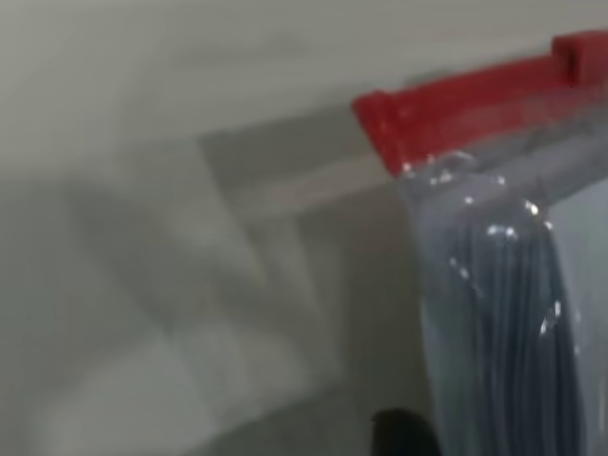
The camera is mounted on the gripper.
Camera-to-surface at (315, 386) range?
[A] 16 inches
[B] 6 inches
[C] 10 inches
[B] 6 inches
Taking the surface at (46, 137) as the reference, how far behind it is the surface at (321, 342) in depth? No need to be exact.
1 inch
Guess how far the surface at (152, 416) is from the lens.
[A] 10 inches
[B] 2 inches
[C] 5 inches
[C] 5 inches
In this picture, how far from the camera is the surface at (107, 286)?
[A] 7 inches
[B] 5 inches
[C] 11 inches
[B] 5 inches
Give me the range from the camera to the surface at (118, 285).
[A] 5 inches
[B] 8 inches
[A] 5 inches
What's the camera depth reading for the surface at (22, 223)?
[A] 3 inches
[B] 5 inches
[B] 5 inches
